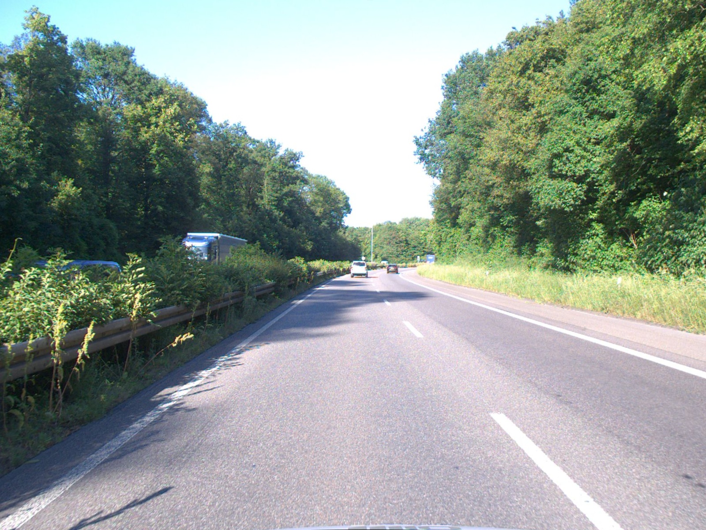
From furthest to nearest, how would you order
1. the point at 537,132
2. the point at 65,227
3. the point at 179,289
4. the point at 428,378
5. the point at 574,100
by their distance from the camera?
the point at 65,227
the point at 537,132
the point at 574,100
the point at 179,289
the point at 428,378

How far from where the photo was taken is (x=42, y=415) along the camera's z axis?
6159mm

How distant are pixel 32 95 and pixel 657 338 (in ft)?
169

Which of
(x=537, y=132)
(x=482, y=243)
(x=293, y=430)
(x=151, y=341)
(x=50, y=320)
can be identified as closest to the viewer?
(x=293, y=430)

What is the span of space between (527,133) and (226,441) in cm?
3395

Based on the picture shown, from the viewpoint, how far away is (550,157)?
3145 centimetres

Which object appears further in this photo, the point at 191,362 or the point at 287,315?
the point at 287,315

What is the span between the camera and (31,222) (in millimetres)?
39966

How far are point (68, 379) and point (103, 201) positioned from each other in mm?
62237

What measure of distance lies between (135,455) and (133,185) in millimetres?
71468

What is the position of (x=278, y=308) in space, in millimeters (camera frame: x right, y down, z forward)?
(-2573, 1404, 24579)

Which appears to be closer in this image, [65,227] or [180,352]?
[180,352]

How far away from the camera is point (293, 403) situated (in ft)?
26.2

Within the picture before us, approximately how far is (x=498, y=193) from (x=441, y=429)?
44215 mm

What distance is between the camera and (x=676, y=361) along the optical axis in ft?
37.7

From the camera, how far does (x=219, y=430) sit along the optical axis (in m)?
6.65

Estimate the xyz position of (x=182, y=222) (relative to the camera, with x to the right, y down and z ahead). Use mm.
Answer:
(-17467, -4114, 73355)

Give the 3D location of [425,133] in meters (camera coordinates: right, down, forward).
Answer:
(7.87, -13.64, 77.20)

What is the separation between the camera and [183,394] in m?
8.43

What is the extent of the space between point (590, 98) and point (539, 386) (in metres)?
24.8

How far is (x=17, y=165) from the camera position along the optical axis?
37799 millimetres

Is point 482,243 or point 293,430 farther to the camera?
point 482,243

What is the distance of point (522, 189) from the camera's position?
130 ft
